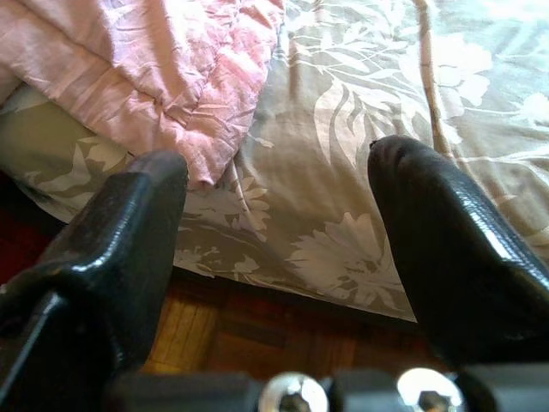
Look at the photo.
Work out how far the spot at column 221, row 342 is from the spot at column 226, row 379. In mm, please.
640 millimetres
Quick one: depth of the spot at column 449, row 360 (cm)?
7.0 centimetres
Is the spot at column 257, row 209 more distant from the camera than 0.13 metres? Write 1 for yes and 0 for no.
1
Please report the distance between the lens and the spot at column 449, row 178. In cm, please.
6.6 centimetres
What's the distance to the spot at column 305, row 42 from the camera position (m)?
0.350 metres
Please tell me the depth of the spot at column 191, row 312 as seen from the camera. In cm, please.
65.8 centimetres
